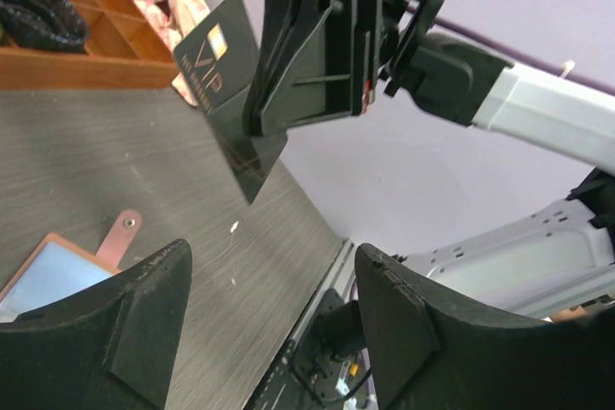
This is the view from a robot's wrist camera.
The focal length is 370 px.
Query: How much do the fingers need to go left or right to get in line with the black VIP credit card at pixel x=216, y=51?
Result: 0.022 meters to the left
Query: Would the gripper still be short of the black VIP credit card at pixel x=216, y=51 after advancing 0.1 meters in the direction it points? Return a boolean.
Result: False
